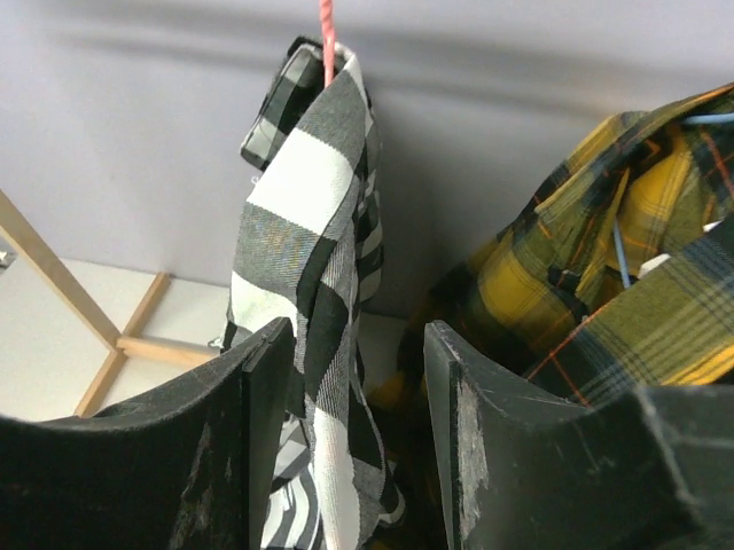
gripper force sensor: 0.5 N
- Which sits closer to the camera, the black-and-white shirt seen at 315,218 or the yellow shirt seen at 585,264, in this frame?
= black-and-white shirt
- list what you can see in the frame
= two plaid garments, pink cord-like piece, blue hanger-like piece, wooden bars, black gripper fingers
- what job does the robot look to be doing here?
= handling hanging clothes
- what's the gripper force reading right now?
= 0.5 N
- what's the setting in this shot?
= Items are hanging in front of a plain pale grey wall or panel.
